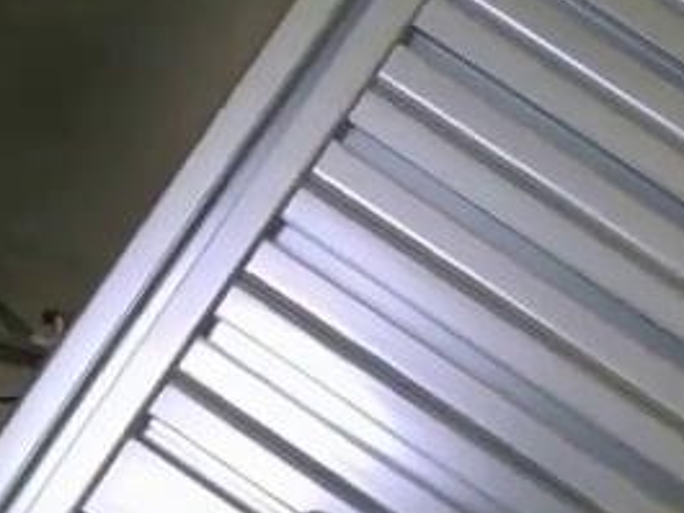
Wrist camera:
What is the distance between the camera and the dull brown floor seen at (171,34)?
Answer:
126.3 centimetres
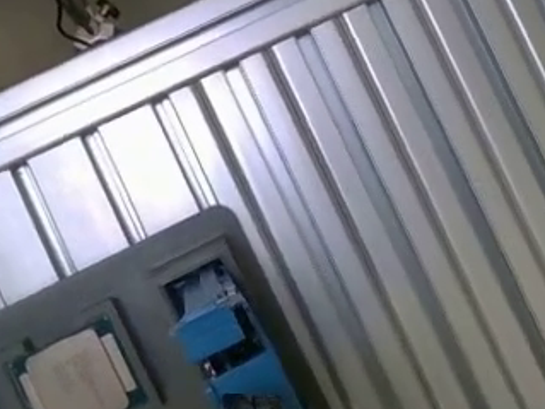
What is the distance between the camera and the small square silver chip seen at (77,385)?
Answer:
30.8 centimetres
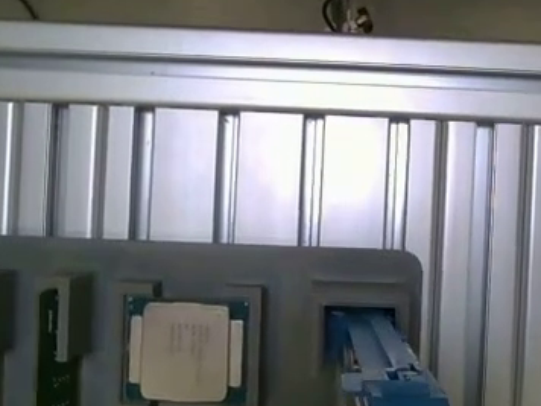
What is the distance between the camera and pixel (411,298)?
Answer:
26.1 centimetres
